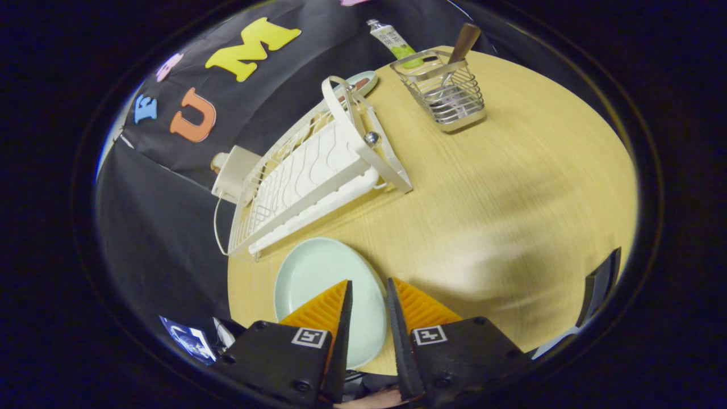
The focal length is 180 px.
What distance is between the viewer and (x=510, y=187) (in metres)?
0.122

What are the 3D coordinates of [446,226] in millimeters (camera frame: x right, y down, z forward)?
(66, 17, 145)

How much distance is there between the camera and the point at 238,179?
47.5 cm

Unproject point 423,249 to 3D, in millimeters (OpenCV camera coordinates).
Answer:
(47, 39, 149)

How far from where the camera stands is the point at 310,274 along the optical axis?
219 millimetres

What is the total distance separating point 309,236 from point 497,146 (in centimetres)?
27.3

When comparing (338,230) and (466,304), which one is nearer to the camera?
(466,304)

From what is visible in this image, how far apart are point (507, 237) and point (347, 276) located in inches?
6.28

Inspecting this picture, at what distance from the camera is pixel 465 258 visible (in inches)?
4.88

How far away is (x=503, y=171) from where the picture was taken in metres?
0.130

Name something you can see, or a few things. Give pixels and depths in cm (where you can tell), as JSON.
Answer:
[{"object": "wooden table", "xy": [511, 199], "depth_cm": 11.8}, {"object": "wire basket", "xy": [446, 94]}, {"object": "spoon", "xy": [463, 42]}, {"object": "white dish rack", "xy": [318, 170]}]

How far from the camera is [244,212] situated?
1.878 ft

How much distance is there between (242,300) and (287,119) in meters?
0.803

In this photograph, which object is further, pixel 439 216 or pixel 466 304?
pixel 439 216

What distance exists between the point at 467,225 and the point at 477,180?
0.164 feet

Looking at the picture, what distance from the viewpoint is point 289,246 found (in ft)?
0.937

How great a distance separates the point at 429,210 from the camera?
0.531 ft
